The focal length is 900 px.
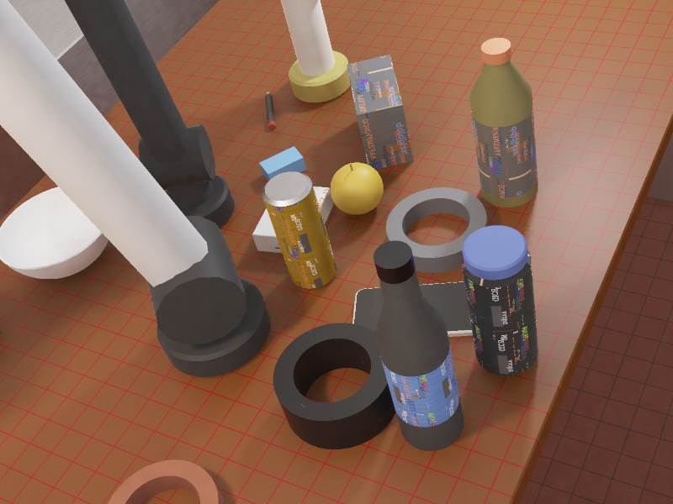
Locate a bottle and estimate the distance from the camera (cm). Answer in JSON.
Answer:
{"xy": [504, 128], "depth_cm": 95.2}

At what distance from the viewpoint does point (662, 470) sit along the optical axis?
171.4 cm

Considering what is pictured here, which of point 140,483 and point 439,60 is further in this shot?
point 439,60

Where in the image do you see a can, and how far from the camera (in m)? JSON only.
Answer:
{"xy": [299, 229], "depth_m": 0.937}

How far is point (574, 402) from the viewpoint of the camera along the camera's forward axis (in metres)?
1.857

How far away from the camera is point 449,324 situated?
919 mm

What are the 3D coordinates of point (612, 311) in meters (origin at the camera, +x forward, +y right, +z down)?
(2.000, 0.612, 0.131)

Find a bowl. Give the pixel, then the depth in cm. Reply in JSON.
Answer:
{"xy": [50, 238], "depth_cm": 115.1}

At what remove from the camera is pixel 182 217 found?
86.7cm

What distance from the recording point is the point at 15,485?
2.954 ft

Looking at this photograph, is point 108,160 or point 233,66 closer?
point 108,160

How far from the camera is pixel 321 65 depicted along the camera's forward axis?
4.031ft

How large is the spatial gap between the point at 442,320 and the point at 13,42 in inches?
15.78

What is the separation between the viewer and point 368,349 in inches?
34.13

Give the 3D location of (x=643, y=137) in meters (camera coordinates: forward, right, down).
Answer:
(1.068, 0.363, -0.136)

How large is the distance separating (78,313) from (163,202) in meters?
0.288

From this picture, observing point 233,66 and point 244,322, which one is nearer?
point 244,322

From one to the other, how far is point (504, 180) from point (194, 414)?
42.1 cm

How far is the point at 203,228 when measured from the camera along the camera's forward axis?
0.922 m
